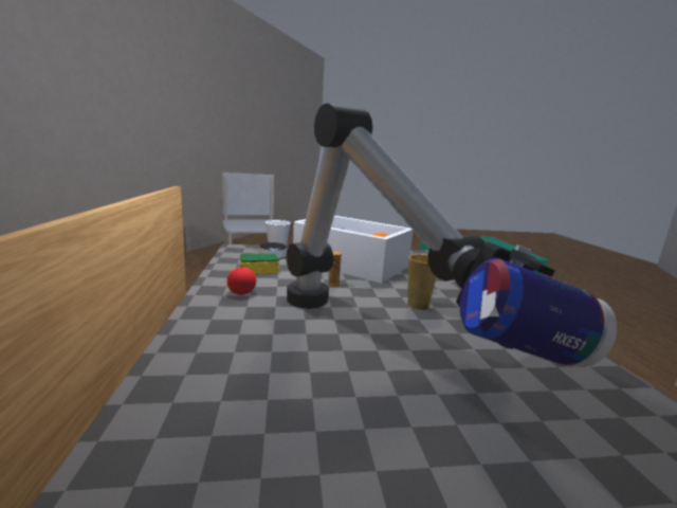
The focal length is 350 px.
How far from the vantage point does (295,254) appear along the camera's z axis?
0.734 meters

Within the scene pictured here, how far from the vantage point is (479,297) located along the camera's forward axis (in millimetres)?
370

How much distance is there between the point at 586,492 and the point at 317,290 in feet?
1.721

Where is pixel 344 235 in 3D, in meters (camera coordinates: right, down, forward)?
(0.016, -0.051, 0.970)

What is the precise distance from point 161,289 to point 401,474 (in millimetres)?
861

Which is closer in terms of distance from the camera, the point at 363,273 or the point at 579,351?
the point at 579,351

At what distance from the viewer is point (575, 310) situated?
34.4 cm

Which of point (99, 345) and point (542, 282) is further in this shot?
point (99, 345)

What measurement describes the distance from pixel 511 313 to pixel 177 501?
0.356m

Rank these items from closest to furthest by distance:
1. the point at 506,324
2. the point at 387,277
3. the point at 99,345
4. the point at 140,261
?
the point at 506,324, the point at 99,345, the point at 140,261, the point at 387,277

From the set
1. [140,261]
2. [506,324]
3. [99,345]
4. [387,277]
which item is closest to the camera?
[506,324]

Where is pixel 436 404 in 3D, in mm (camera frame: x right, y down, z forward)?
(133, 204, 479)

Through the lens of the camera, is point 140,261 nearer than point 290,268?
No

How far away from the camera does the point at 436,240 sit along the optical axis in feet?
1.922

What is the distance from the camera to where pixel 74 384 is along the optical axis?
0.597 metres

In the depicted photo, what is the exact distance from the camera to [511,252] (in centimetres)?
43.3

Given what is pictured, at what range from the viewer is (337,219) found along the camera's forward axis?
46.93 inches

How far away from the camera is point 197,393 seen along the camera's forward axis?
469mm

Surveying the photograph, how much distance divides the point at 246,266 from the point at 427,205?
1.711ft

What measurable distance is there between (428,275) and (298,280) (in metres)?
0.279

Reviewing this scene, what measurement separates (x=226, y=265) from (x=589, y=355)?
0.861m

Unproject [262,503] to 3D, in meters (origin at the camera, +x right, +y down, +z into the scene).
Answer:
(-0.070, 0.231, 0.328)

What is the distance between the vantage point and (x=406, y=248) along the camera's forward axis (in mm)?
1055
